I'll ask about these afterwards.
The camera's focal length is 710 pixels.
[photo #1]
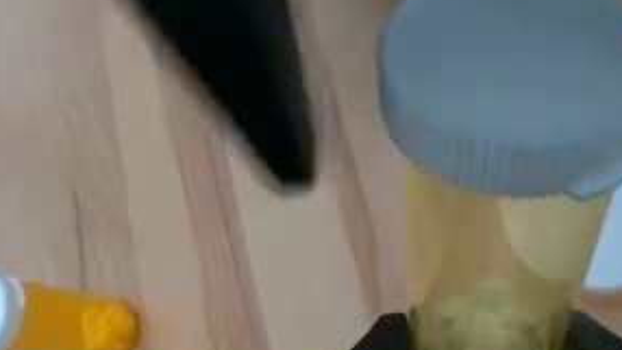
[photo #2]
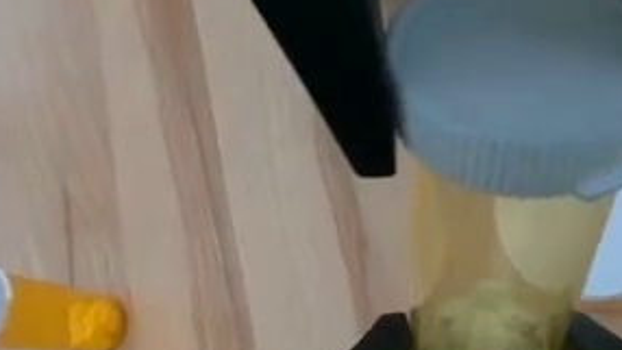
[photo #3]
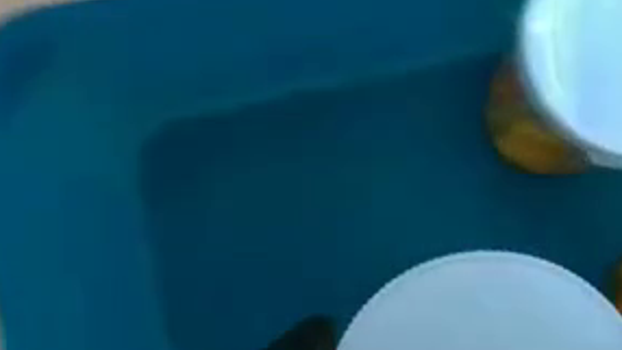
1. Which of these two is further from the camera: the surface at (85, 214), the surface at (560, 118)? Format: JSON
{"value": "surface at (85, 214)"}
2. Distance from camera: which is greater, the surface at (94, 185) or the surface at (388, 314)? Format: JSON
{"value": "surface at (94, 185)"}
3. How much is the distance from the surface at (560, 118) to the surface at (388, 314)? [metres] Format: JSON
{"value_m": 0.056}
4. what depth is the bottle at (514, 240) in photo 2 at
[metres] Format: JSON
{"value_m": 0.066}
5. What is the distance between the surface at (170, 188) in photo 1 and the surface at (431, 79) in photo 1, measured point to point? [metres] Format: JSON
{"value_m": 0.227}
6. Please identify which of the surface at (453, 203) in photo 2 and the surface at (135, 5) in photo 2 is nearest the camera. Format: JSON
{"value": "surface at (453, 203) in photo 2"}
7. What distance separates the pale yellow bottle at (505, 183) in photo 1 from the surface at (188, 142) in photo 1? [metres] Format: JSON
{"value_m": 0.233}
